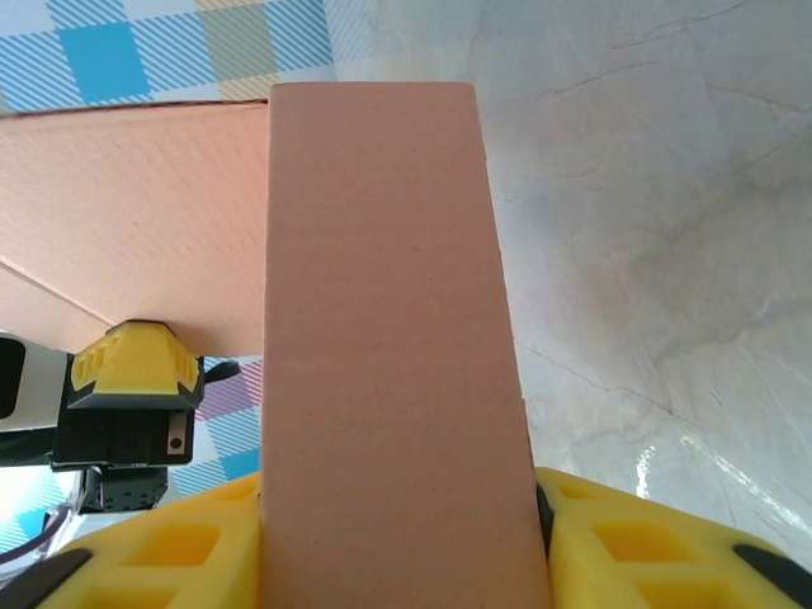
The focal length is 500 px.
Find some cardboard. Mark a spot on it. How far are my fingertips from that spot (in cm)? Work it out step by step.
Where the fingertips would meet: pixel (408, 494), depth ≈ 9.3 cm
Cardboard: pixel (399, 487), depth ≈ 7.1 cm
Forward = object depth − fingertip depth = 7.1 − 9.3 = -2.2 cm
Right of the fingertips ≈ -0.2 cm
Down from the fingertips ≈ -0.9 cm
Total distance = √(forward² + right² + down²) = √((-2.2)² + (-0.2)² + (-0.9)²) = 2.4 cm
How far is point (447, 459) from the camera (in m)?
0.07
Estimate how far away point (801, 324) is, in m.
0.12
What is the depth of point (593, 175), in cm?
17.8
